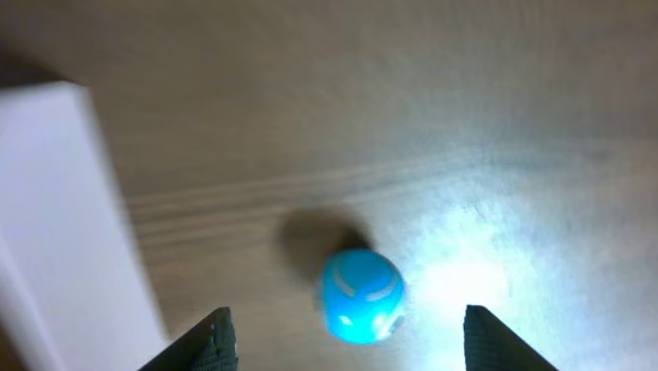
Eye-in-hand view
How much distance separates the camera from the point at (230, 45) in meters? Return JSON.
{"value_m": 0.219}
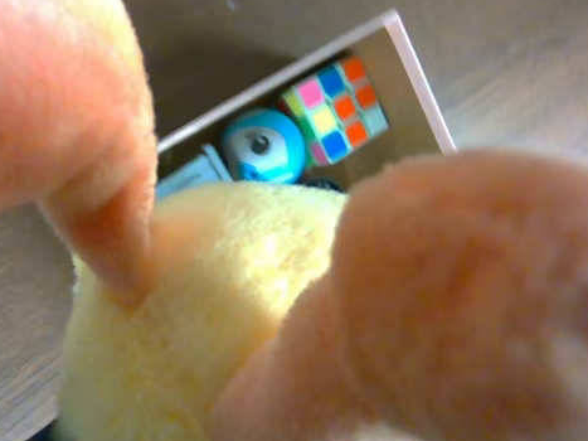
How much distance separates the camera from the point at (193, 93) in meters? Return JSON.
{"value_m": 0.298}
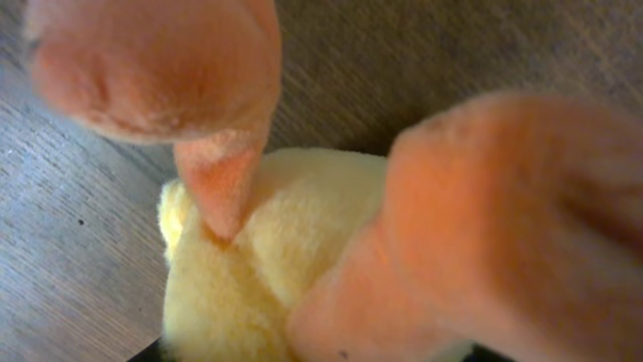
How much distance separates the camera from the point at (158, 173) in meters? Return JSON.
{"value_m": 0.114}
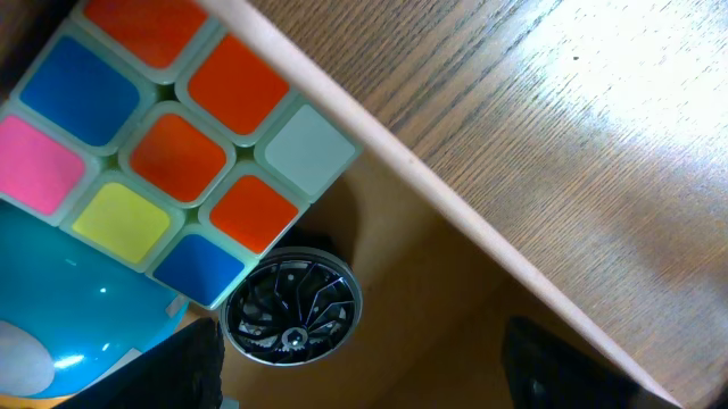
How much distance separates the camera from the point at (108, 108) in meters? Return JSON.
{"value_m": 0.067}
